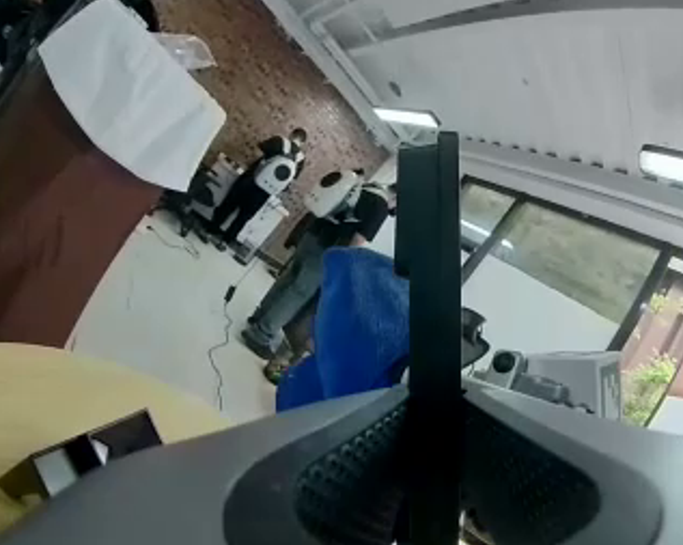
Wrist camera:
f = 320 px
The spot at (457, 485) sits 0.10 metres from the camera.
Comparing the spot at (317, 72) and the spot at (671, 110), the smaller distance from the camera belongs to the spot at (671, 110).
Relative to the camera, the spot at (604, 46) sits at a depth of 1.26 metres.
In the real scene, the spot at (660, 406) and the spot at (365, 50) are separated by 4.69 metres, point to point.
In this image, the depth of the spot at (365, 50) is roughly 3.30 metres.
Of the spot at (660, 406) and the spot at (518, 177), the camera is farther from the spot at (518, 177).
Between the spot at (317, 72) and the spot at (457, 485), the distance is 4.68 metres.
